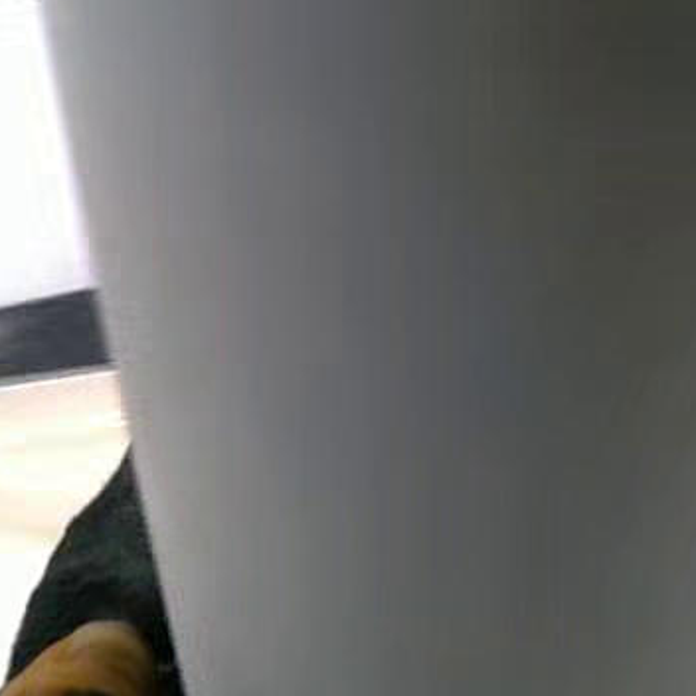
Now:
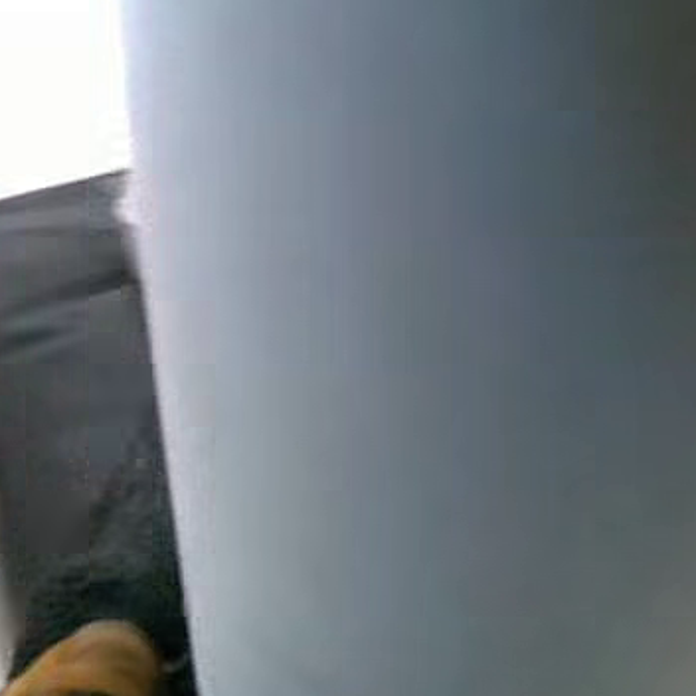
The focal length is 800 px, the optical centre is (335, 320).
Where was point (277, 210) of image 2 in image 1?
out of view
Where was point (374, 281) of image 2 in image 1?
out of view
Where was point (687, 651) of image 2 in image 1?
out of view
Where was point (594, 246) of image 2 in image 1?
out of view
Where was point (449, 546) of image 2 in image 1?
out of view
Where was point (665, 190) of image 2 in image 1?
out of view
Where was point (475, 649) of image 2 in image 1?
out of view
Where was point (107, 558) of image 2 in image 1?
on the gripper
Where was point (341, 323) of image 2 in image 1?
out of view
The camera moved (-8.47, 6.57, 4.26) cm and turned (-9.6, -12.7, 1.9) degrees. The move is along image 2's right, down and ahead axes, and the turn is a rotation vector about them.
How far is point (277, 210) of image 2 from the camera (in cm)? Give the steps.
Same point in image 1: out of view, so can't triangulate
Estimated depth ~ 4.6 cm
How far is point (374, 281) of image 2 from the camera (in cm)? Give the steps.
Same point in image 1: out of view, so can't triangulate
Estimated depth ~ 4.5 cm
